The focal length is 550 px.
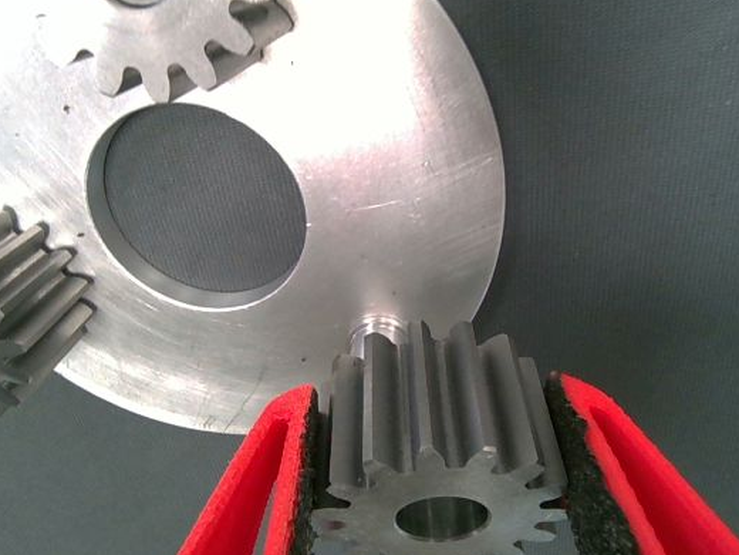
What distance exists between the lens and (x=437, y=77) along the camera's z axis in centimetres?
10.2

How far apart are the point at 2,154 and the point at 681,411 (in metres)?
0.178

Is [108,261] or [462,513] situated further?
[108,261]

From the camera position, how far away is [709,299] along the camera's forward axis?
130 mm

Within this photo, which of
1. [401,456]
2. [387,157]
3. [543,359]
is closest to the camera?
[401,456]

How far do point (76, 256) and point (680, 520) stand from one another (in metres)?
0.126

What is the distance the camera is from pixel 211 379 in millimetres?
143

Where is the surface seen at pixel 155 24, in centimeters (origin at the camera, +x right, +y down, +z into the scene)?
(-3.1, -3.7, 7.9)

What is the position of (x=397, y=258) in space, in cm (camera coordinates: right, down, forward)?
(0.6, -0.4, 12.2)

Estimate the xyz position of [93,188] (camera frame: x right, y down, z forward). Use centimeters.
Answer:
(-6.1, -2.0, 12.1)

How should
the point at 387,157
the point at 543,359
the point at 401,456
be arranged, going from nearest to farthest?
the point at 401,456, the point at 387,157, the point at 543,359

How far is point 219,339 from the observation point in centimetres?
13.7

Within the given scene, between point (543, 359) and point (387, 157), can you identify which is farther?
point (543, 359)

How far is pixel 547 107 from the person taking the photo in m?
0.107

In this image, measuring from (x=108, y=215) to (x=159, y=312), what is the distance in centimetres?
2.6

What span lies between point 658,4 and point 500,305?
0.231 feet

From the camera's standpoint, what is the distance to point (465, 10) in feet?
0.321

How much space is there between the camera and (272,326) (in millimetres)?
134

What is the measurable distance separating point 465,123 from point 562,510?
0.071 metres

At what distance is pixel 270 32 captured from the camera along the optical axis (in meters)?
0.086

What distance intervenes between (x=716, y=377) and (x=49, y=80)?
171 millimetres

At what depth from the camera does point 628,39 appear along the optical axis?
0.326ft
